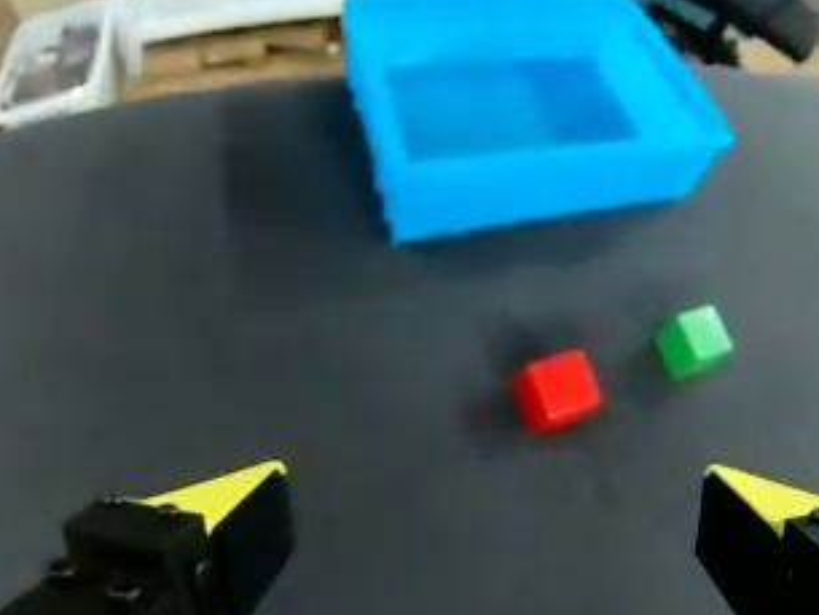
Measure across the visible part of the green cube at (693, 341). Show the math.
True size ≈ 4.2 cm
Edge pixels: (660, 359), (723, 327)
Size in pixels = √((723 − 660)² + (359 − 327)²) = 71 px
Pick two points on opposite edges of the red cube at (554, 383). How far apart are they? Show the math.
True size ≈ 3.5 cm
Edge pixels: (546, 358), (568, 424)
Size in pixels = √((568 − 546)² + (424 − 358)²) = 70 px
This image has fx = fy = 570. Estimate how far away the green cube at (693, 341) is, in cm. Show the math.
Depth = focal length × true size / size in pixels = 570 × 4.2 / 71 = 33.7 cm
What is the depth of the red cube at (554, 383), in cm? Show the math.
Depth = focal length × true size / size in pixels = 570 × 3.5 / 70 = 28.5 cm
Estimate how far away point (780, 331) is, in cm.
36.4
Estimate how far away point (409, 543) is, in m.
0.243
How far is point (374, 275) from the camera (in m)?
0.315
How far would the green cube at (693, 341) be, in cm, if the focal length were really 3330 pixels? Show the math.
Depth = focal length × true size / size in pixels = 3330 × 4.2 / 71 = 197.0 cm
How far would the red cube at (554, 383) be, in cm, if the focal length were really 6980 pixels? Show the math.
Depth = focal length × true size / size in pixels = 6980 × 3.5 / 70 = 349.0 cm
